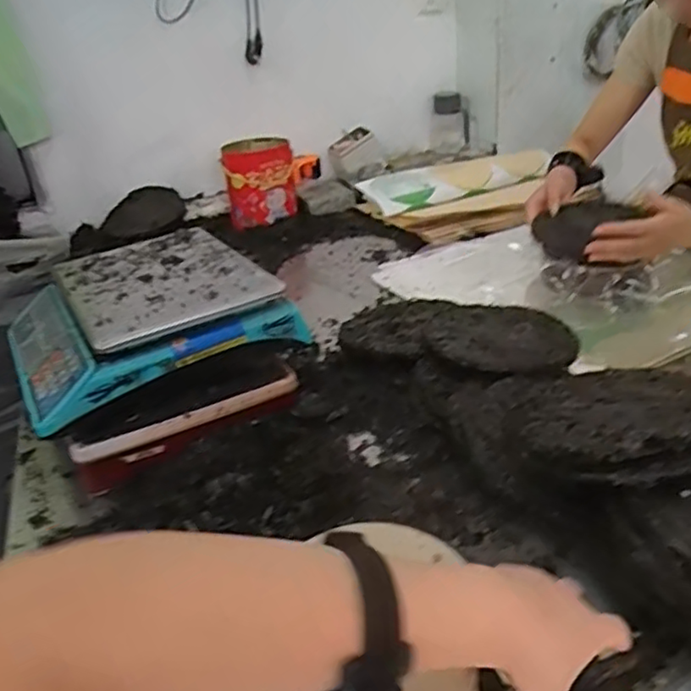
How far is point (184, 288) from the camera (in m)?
0.82
